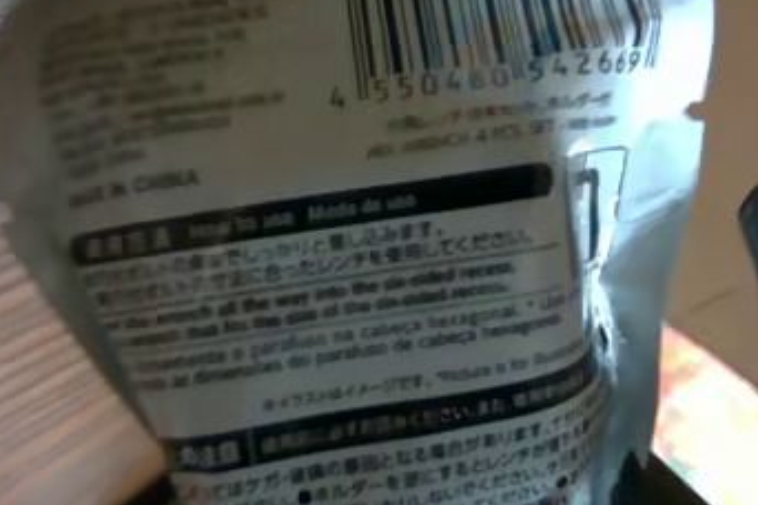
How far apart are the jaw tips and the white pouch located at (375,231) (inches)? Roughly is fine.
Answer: 2 inches
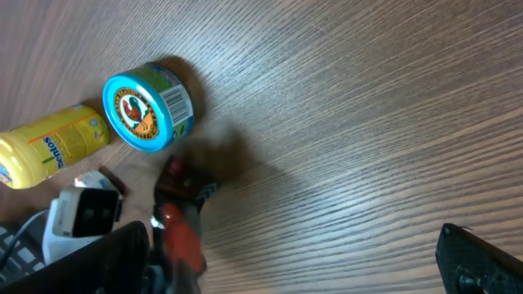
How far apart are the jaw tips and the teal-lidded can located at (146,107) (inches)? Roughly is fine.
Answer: 8 inches
